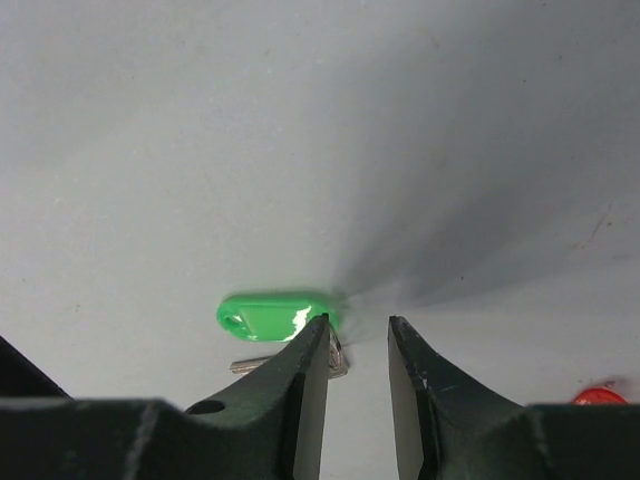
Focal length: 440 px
Sideways distance, fingertips to the green-tagged key? [centimetres] Roughly is fine.
Answer: left by 4
the depth at the green-tagged key? [centimetres] Roughly is fine.
Answer: 17
